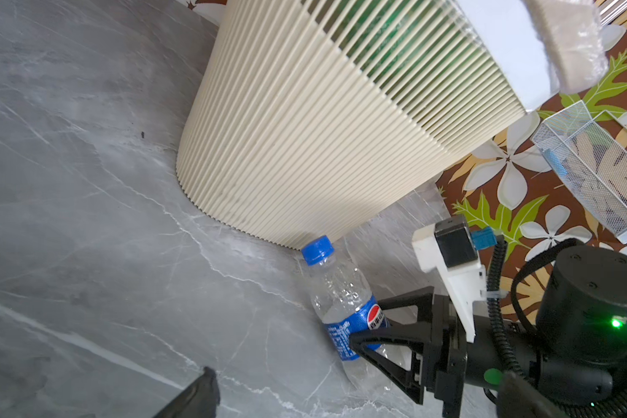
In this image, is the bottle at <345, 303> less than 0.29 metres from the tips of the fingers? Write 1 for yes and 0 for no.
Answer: 1
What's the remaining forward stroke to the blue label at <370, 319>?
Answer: About 149 millimetres
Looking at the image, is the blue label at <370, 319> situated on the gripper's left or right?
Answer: Right
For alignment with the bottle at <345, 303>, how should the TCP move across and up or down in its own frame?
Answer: Left by 8 millimetres / down by 94 millimetres
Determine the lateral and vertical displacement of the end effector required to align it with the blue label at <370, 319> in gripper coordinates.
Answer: Right by 17 millimetres / down by 107 millimetres
